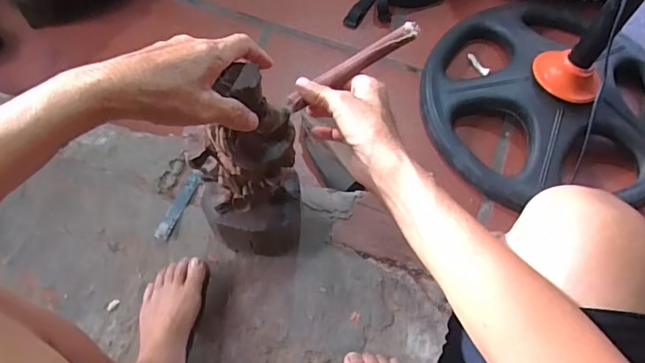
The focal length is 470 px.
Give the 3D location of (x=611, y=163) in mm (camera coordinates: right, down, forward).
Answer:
(487, -31, 799)

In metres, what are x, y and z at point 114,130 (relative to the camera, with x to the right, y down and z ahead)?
(-0.333, -0.082, 0.761)

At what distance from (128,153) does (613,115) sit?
79.2cm

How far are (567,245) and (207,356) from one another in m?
0.476

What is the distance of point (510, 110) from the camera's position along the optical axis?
822 millimetres

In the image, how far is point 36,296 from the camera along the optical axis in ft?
2.211

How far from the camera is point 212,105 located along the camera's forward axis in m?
0.348

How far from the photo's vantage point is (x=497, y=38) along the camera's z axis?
89.7 cm

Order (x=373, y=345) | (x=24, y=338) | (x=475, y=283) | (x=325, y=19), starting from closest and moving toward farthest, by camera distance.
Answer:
(x=24, y=338) < (x=475, y=283) < (x=373, y=345) < (x=325, y=19)

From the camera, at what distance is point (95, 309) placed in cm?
66.1

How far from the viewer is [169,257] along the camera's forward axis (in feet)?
2.257

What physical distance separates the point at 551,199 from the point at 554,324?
0.421 feet

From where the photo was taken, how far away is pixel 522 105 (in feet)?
2.643

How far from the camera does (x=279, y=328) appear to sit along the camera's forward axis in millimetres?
652

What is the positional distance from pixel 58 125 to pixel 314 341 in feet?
1.542

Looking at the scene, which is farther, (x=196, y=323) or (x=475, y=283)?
(x=196, y=323)

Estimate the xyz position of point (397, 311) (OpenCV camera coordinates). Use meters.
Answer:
(0.105, 0.182, 0.662)

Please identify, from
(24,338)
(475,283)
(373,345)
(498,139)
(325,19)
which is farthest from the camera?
(325,19)

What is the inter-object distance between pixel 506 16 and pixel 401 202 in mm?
682

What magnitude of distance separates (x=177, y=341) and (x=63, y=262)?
224mm

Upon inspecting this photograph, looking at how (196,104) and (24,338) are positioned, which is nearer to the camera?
(24,338)

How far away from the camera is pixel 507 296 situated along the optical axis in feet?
1.037

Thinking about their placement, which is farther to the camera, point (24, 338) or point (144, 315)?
point (144, 315)
